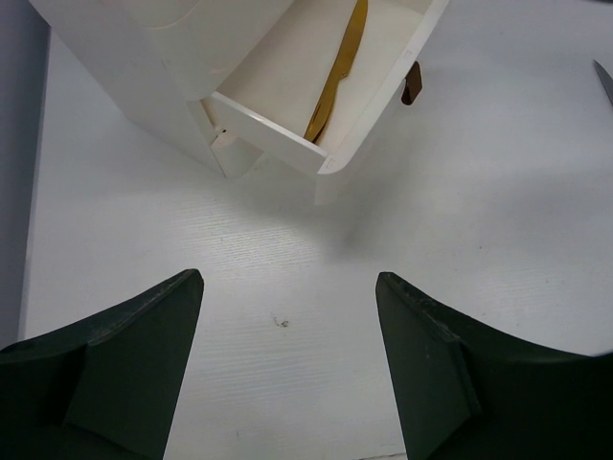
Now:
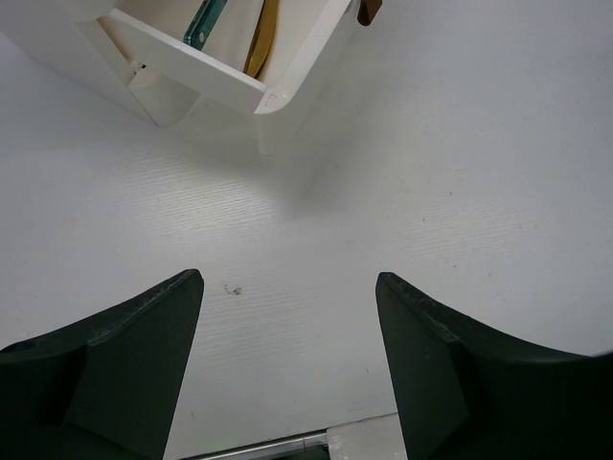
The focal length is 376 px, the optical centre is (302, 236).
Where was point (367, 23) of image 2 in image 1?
[409, 103]
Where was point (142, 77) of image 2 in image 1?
[222, 139]
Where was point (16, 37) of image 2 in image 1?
[126, 106]
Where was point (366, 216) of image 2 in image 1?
[403, 263]
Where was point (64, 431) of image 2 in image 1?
on the gripper
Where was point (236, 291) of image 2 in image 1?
[283, 324]
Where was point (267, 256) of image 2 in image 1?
[313, 294]
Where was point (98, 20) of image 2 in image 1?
[201, 99]
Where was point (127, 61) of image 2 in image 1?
[213, 127]
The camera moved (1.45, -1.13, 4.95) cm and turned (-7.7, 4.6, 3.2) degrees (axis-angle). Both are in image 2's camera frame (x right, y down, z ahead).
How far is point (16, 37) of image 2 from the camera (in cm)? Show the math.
Match in image 1: (126, 106)
Lens distortion: small
Without the rotation = (126, 106) rotated by (7.7, -4.6, -3.2) degrees = (67, 51)
Disparity in x = 67 - 16 = 51 px
Pixels from centre = 67 - 302 = -235 px
Depth = (focal length × move right - pixels from centre × move ahead) / disparity = (376 × 1.45 - (-235) × 4.95) / 51 = (545.2 - (-1163.25)) / 51 = 1708.45 / 51 = 33.5 cm
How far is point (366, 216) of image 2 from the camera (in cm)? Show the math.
Match in image 1: (403, 263)
Lens distortion: small
Without the rotation = (403, 263) rotated by (7.7, -4.6, -3.2) degrees = (371, 208)
Disparity in y = 208 - 216 = -8 px, too small to triangulate
Depth ≈ 36.8 cm
